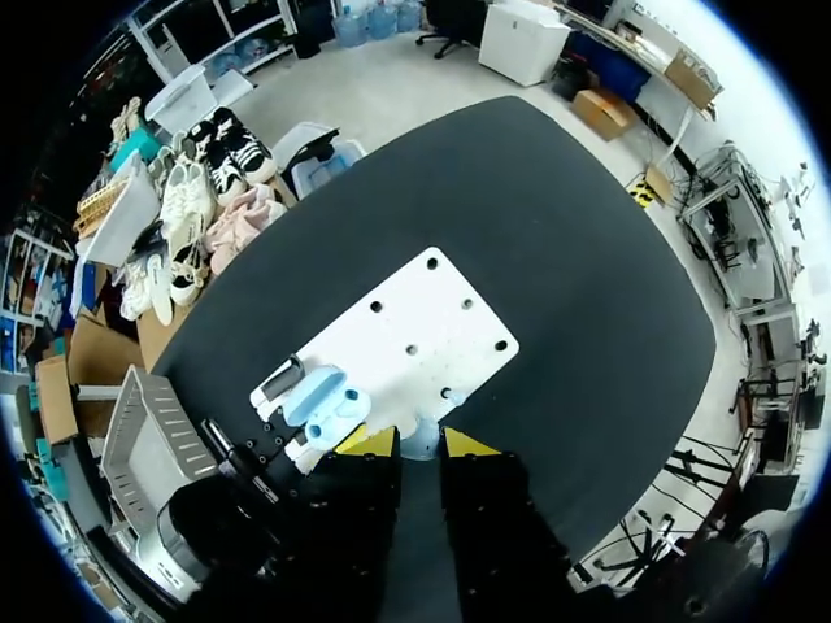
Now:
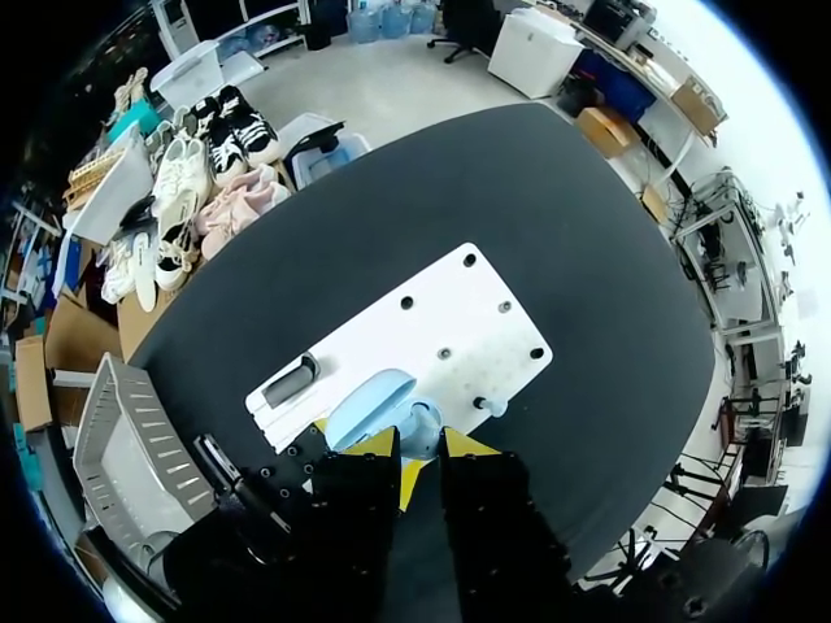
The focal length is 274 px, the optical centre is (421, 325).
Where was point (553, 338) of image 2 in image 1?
[520, 330]
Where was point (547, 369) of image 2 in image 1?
[513, 360]
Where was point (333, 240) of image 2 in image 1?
[314, 256]
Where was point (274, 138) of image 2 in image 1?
[268, 156]
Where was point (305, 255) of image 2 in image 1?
[292, 270]
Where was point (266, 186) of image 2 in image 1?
[263, 204]
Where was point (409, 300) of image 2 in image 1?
[378, 304]
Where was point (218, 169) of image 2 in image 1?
[219, 190]
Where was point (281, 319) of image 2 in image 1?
[275, 327]
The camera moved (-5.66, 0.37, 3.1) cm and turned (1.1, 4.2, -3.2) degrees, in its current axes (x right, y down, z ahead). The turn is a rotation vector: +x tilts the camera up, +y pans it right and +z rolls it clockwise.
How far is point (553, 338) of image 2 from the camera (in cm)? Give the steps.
In image 1: (520, 330)
Lens distortion: too large to triangulate
Depth by eye ≈ 28.6 cm
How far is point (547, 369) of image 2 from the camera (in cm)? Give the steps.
In image 1: (513, 360)
Lens distortion: too large to triangulate
Depth by eye ≈ 28.0 cm
